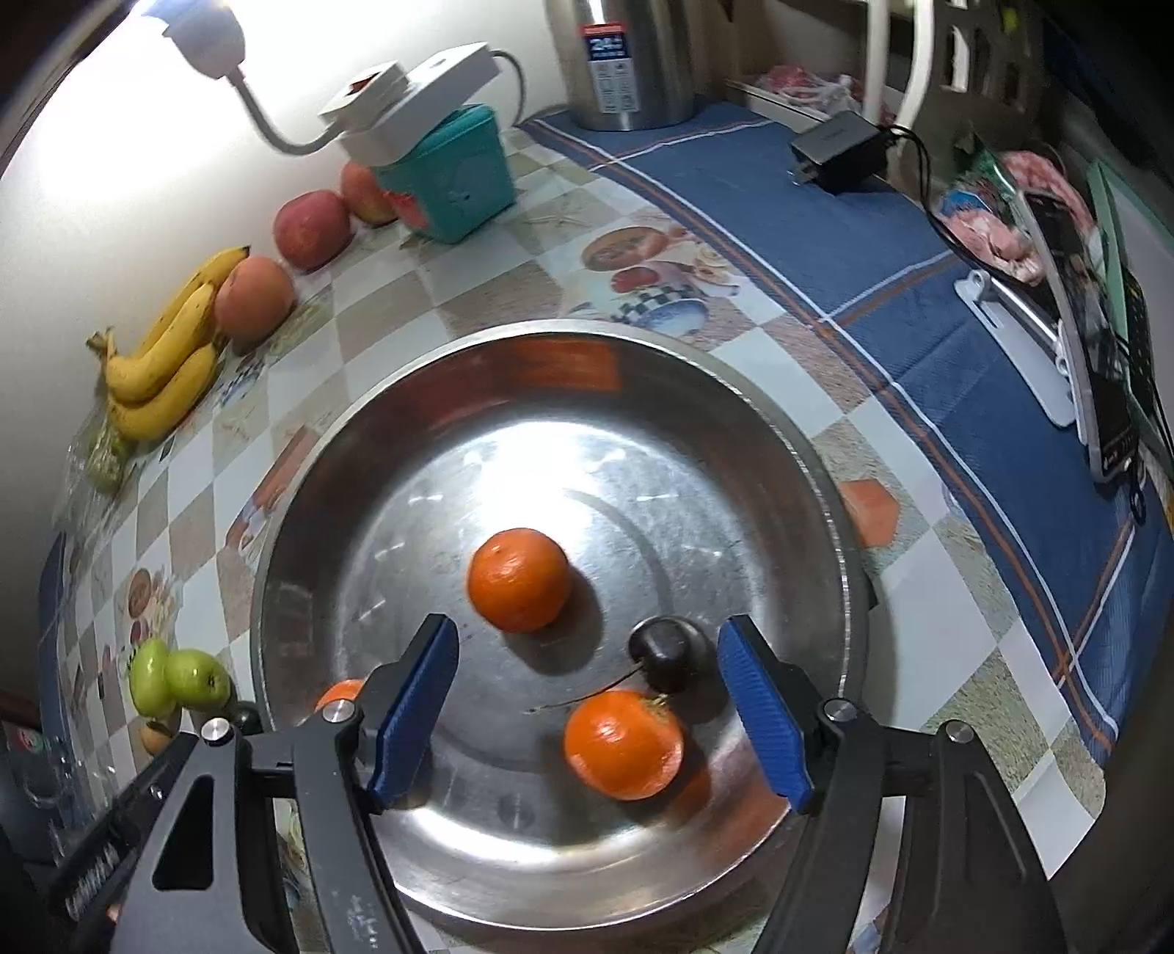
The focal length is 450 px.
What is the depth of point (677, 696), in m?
0.146
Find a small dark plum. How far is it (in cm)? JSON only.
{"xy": [664, 649], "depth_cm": 13.4}
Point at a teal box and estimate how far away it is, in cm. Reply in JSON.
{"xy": [459, 183], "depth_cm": 23.2}
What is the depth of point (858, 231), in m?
0.214
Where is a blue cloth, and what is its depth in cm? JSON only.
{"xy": [880, 257], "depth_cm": 20.3}
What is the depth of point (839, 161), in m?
0.206
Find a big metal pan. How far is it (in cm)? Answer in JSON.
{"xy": [816, 474], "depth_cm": 13.2}
